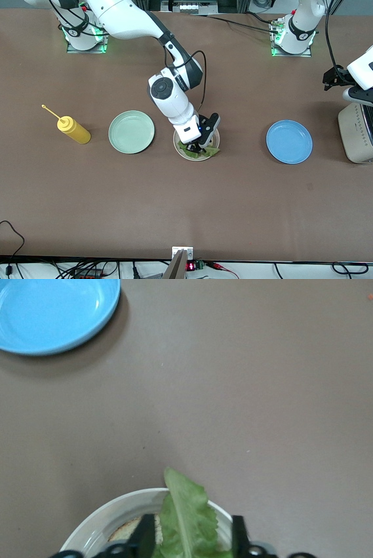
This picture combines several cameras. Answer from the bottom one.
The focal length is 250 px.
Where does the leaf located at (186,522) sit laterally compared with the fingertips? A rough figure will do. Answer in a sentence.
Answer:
The TCP must translate sideways to align with the leaf located at (186,522), by 1 centimeter left.
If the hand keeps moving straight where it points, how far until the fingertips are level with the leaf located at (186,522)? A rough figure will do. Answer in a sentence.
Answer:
Along where the gripper points, the separation between its tips and the leaf located at (186,522) is 6 centimeters.
